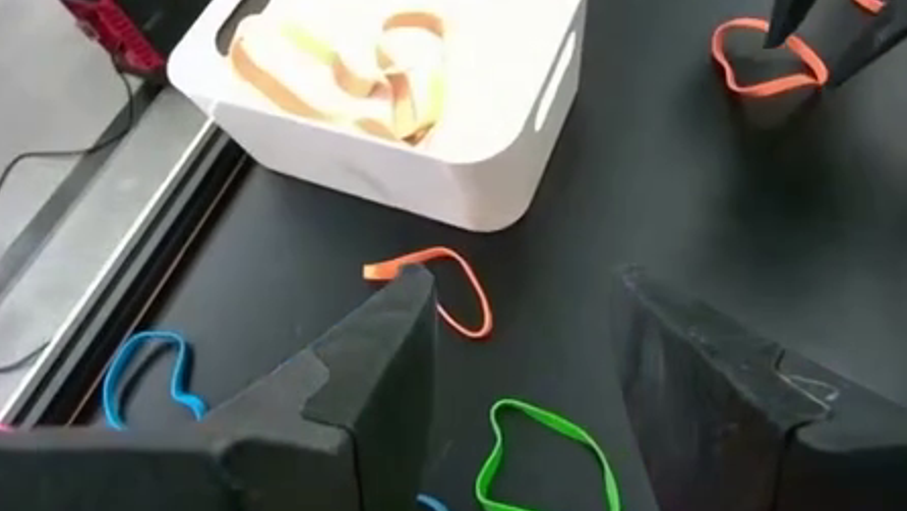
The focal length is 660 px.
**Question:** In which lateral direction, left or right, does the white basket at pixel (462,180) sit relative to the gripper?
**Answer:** left

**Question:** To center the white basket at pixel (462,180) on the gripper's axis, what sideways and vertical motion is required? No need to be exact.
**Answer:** 1 cm to the left, then 5 cm down

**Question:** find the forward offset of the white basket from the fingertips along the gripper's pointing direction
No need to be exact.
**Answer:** approximately 18 cm

